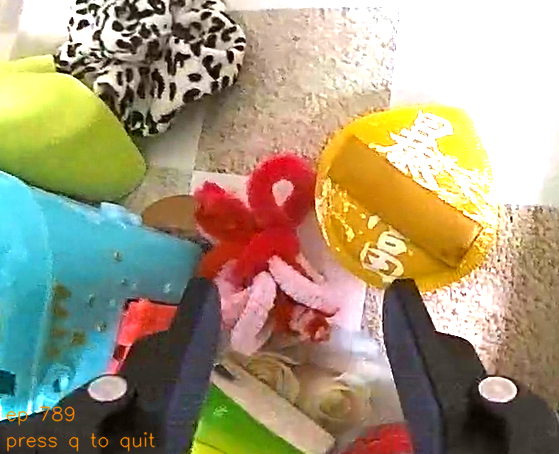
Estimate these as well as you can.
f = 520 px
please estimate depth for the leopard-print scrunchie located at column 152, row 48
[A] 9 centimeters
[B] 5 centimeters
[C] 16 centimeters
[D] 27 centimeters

C

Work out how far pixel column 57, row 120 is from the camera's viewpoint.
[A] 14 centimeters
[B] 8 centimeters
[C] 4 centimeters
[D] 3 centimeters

A

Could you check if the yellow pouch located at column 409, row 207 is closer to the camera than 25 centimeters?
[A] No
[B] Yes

B

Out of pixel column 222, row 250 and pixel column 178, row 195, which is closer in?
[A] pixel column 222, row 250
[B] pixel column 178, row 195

A

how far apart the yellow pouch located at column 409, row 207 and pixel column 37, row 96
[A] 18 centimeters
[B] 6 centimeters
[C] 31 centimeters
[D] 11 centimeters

D

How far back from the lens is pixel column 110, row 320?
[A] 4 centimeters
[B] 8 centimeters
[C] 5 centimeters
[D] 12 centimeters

D

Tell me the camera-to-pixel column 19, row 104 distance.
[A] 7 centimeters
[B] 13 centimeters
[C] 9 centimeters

B

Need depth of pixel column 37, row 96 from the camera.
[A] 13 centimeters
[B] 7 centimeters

A

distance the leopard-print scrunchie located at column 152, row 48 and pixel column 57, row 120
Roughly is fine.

4 centimeters

